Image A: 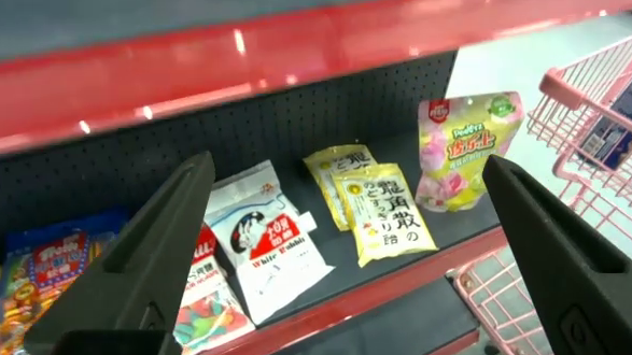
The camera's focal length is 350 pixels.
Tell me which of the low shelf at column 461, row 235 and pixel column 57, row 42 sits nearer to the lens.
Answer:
Pixel column 57, row 42, by the look of it.
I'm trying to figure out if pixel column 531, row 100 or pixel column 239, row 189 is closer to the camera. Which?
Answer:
Pixel column 239, row 189 is closer.
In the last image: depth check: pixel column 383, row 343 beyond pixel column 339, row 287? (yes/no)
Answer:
yes
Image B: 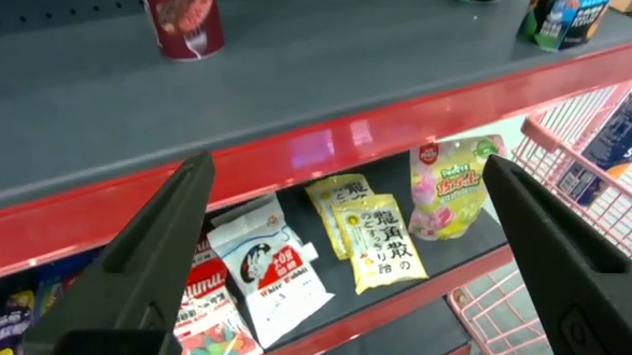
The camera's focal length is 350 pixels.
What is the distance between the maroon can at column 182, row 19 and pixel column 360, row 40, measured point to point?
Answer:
The distance is about 6.7 in.
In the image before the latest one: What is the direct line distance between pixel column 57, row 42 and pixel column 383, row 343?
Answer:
It comes to 33.6 in.
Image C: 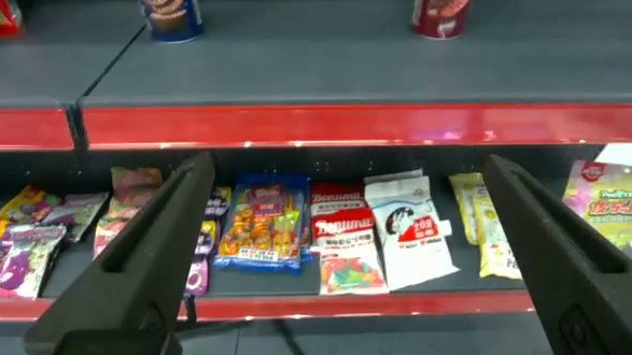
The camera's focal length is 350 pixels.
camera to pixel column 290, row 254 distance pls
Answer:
Roughly 25.4 in from the viewpoint.
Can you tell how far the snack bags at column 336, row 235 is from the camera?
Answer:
Depth: 26.1 in.
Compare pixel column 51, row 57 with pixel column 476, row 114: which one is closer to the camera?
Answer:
Pixel column 476, row 114, I think.
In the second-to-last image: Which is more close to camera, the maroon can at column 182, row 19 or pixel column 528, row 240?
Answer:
Pixel column 528, row 240 is the nearer one.
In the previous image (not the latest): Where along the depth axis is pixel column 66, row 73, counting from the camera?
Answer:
That's 13.2 in.
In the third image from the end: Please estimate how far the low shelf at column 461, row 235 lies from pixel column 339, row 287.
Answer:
Somewhere around 9.1 in.
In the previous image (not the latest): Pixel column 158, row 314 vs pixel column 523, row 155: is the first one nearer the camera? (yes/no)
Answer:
yes
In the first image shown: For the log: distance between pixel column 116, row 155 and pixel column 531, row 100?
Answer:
Best guess: 76.3 in.
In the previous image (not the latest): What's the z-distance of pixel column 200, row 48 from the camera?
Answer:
Its depth is about 13.4 in.
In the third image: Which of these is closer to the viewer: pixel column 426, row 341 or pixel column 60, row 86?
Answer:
Pretty sure it's pixel column 60, row 86.
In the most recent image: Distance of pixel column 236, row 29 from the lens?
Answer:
18.2 in from the camera.
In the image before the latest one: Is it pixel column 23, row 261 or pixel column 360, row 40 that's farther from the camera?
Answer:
My answer is pixel column 360, row 40.
